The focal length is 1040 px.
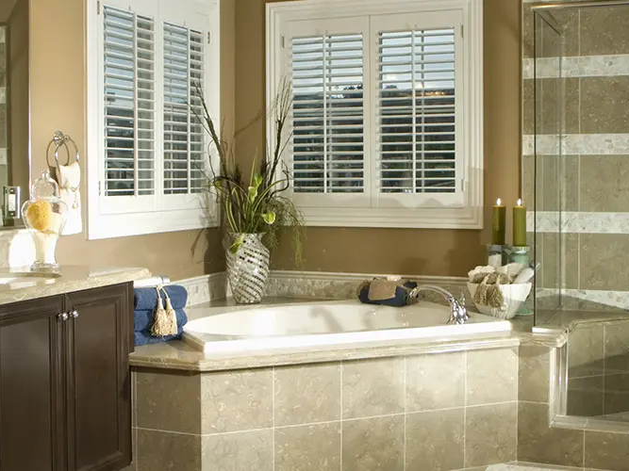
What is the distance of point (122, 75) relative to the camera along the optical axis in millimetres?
4384

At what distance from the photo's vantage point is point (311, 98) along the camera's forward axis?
5.28 meters

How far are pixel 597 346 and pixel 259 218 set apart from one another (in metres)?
1.71

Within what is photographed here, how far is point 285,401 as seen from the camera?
3827 millimetres

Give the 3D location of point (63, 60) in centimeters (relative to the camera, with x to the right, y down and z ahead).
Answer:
(-97, -68, 400)

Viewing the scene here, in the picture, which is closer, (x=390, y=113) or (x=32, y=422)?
(x=32, y=422)

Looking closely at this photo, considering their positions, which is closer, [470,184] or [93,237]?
[93,237]

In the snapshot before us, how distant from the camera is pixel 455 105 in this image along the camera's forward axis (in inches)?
198

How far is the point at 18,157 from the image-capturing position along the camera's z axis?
3734mm

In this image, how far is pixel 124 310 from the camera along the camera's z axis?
3.70 m

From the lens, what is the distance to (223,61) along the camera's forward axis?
5292 millimetres

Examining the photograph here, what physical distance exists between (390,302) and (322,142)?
94 centimetres

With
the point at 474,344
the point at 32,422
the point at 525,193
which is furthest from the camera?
the point at 525,193

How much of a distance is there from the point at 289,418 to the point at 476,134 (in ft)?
6.07

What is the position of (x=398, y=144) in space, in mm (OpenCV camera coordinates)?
(411, -447, 5135)

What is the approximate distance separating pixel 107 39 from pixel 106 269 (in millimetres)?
1125

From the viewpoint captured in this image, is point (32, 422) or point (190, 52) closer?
point (32, 422)

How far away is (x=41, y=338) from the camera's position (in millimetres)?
3220

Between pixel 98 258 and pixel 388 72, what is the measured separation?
176 centimetres

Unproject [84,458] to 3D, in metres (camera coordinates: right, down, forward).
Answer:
(-0.78, 0.75, 3.50)

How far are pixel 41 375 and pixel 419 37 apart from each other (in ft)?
8.82

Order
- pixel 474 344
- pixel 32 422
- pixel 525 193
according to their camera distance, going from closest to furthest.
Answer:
pixel 32 422 < pixel 474 344 < pixel 525 193

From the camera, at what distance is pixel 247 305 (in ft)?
16.3
